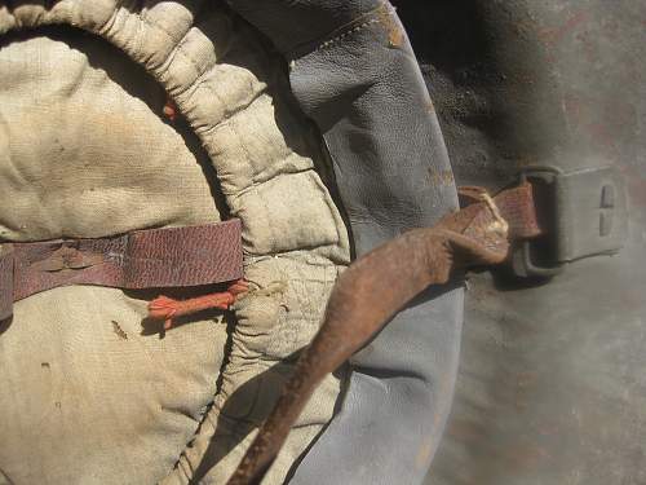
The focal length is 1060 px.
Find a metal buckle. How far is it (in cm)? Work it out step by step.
Location: (573, 219)
Endpoints: (522, 276), (615, 168)
Size in the image = √((615 - 522)² + (276 - 168)²) = 143 px
Actual size ≈ 4.0 cm
Depth = focal length · actual size / size in the image = 1060 · 4.0 / 143 = 29.7 cm
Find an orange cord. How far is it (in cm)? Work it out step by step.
Location: (194, 303)
Endpoints: (149, 314), (248, 289)
Size in the image = √((248 - 149)² + (314 - 289)²) = 102 px
Actual size ≈ 3.0 cm
Depth = focal length · actual size / size in the image = 1060 · 3.0 / 102 = 31.2 cm
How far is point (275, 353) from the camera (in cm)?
31.7
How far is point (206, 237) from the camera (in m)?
0.303
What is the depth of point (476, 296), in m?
0.321
